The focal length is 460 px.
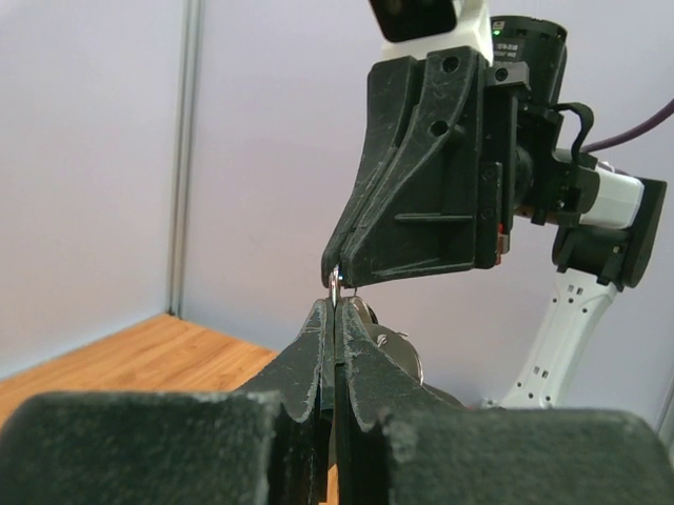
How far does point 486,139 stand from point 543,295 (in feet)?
2.156

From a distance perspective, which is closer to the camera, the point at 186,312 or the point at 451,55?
the point at 451,55

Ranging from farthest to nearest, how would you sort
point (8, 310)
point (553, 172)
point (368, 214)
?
point (8, 310)
point (553, 172)
point (368, 214)

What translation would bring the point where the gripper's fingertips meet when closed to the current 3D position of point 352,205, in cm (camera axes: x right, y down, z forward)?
(0.7, -3.8, 3.3)

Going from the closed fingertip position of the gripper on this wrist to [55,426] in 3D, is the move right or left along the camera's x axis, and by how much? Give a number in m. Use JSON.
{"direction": "left", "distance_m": 0.019}

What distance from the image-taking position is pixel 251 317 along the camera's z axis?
1.032 meters

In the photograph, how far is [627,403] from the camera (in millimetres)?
768

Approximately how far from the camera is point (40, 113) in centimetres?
70.7

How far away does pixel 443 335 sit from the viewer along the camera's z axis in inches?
34.35

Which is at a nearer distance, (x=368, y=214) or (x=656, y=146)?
(x=368, y=214)

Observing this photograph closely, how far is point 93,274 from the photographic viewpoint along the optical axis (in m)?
0.864

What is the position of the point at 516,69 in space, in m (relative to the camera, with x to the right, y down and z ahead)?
(0.080, -0.082, 0.204)

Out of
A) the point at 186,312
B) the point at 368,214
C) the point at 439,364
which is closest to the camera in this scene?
the point at 368,214

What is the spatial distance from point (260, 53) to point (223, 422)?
982 mm

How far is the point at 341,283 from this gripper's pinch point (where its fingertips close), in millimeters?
17

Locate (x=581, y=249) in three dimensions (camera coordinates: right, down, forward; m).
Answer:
(0.284, -0.003, 0.525)

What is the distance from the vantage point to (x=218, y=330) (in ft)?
3.523

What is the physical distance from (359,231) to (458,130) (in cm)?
7.1

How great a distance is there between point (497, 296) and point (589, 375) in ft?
0.667

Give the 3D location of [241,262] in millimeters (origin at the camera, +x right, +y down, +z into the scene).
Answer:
(-213, 23, 1017)

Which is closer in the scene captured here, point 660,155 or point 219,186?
point 660,155

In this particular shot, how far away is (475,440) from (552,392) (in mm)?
550

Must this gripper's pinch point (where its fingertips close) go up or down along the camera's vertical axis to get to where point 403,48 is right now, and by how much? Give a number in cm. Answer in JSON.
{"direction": "up", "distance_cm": 12.4}

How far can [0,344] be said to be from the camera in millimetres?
720

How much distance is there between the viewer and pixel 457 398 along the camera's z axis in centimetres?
88.3

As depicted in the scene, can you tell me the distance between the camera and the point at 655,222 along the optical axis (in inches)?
19.50

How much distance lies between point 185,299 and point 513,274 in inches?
29.05
